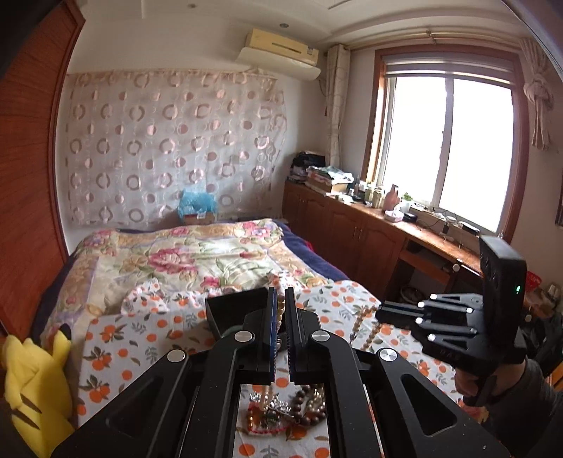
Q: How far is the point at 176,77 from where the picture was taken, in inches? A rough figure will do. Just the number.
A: 54
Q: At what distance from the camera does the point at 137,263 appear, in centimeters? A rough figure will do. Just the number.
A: 97
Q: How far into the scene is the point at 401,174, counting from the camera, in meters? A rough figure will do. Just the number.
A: 1.76
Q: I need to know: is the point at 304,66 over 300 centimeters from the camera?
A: No
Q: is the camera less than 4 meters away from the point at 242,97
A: Yes
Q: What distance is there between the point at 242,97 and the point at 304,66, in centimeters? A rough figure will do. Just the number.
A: 75
